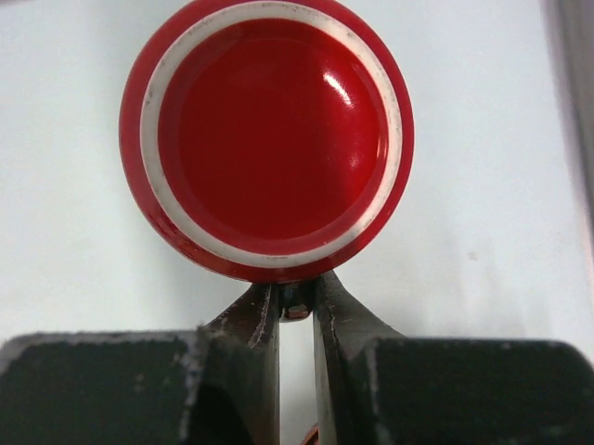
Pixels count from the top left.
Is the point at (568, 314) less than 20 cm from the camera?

No.

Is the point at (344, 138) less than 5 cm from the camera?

No.

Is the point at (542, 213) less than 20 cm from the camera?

No.

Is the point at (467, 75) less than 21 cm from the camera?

No.

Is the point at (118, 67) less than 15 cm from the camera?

No.

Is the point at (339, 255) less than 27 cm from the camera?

Yes.

